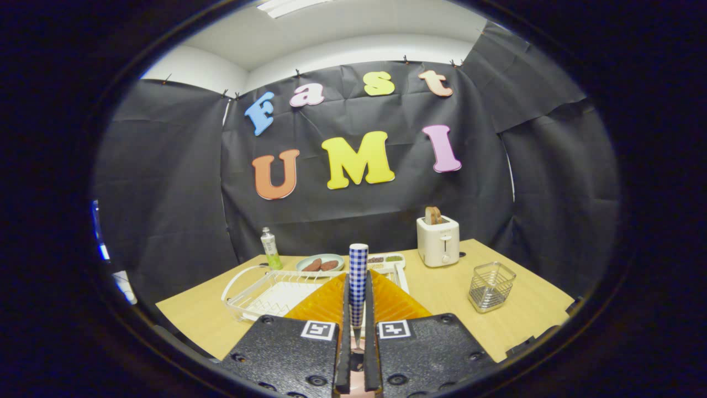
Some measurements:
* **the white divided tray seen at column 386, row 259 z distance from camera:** 66.6 cm
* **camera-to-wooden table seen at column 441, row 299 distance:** 34.5 cm
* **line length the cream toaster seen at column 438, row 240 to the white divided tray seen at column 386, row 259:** 23.4 cm
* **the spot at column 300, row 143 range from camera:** 89.8 cm
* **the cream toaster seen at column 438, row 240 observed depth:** 52.4 cm
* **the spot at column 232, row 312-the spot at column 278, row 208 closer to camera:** the spot at column 232, row 312
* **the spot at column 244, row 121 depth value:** 91.5 cm
